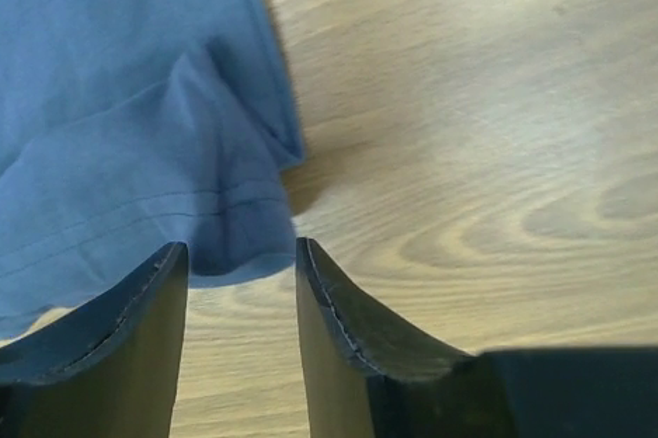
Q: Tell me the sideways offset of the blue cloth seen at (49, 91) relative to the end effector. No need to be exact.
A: 7 cm to the left
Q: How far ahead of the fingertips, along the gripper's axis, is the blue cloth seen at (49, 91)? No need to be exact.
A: approx. 8 cm
